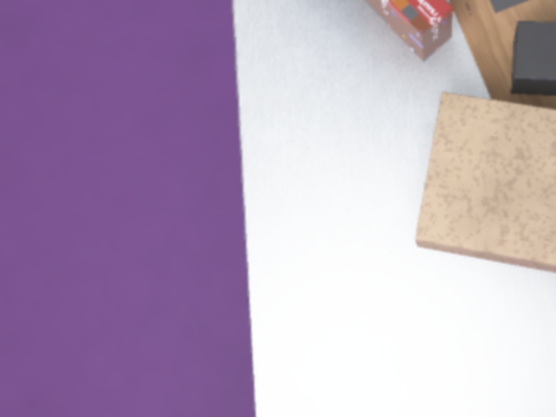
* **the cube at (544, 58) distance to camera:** 0.653 m.
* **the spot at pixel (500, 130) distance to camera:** 0.639 m.
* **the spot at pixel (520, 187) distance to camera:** 0.630 m.
